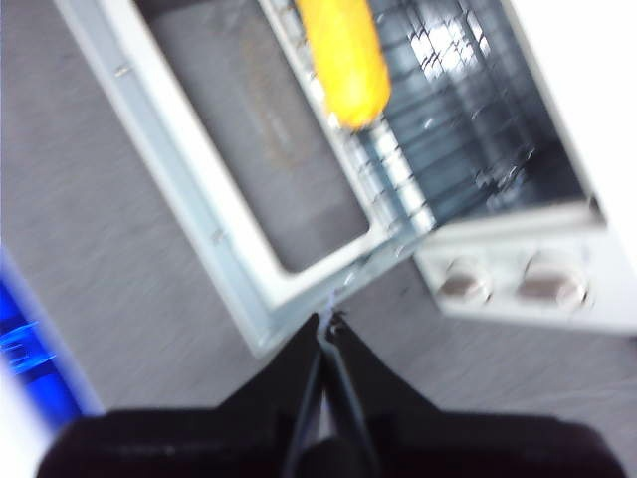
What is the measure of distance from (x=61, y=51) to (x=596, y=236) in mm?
350

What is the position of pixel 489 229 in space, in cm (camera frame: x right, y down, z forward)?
(10.8, -0.5, 29.8)

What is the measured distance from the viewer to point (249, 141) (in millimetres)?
353

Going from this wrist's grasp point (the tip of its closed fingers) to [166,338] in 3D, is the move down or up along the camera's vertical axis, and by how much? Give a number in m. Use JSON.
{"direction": "down", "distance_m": 0.045}

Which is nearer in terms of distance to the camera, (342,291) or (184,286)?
(184,286)

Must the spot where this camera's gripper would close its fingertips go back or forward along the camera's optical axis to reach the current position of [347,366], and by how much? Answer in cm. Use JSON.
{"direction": "back", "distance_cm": 3.9}

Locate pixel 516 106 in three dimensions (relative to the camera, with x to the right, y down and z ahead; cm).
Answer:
(18.4, -12.8, 43.9)

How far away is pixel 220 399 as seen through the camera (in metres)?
0.33

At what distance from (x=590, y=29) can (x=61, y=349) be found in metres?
0.35

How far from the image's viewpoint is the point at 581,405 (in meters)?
0.48

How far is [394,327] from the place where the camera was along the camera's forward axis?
0.40m

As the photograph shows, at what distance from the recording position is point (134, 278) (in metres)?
0.31

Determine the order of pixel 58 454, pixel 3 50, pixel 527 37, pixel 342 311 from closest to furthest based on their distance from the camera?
pixel 58 454 → pixel 527 37 → pixel 3 50 → pixel 342 311

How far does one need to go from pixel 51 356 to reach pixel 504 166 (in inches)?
15.85

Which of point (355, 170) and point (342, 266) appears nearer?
point (342, 266)

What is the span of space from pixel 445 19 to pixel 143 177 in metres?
0.30

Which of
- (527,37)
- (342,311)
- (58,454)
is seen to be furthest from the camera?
(342,311)

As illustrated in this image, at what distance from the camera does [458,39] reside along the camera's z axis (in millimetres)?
416

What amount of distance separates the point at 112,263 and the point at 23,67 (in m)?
0.14

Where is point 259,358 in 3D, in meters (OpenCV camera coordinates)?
(-0.051, 0.092, 0.343)

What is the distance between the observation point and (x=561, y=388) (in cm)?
47.2

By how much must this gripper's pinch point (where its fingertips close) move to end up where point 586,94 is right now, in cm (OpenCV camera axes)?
(12.5, -9.5, 8.2)

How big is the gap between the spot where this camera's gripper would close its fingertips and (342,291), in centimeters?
22.0

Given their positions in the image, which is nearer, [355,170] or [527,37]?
[527,37]

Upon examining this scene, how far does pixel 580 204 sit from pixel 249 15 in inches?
11.10

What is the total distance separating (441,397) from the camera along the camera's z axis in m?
0.41

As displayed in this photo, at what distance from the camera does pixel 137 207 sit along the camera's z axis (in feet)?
1.04
